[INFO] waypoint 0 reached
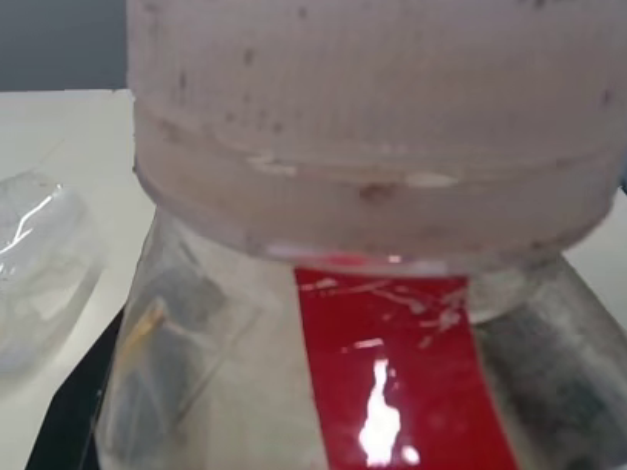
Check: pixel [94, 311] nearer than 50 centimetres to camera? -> yes
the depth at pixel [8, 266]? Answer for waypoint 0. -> 25.4 centimetres
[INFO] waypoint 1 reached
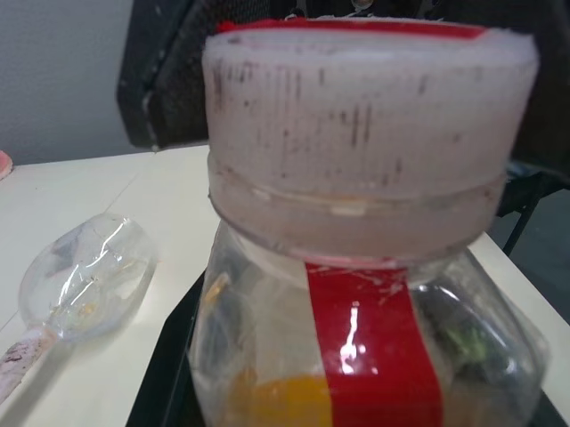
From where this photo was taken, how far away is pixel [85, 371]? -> 23.6 centimetres
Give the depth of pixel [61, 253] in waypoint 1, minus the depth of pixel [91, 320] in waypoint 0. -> -3.9 centimetres
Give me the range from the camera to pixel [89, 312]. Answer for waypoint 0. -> 29.9 centimetres
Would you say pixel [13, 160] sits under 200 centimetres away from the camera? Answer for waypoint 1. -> yes
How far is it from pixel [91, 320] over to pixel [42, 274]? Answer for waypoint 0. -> 3.5 centimetres
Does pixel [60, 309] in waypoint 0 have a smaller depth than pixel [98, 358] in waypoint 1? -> no
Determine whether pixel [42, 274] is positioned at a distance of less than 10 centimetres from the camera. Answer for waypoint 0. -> no
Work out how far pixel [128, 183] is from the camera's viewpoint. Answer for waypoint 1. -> 52.6 centimetres
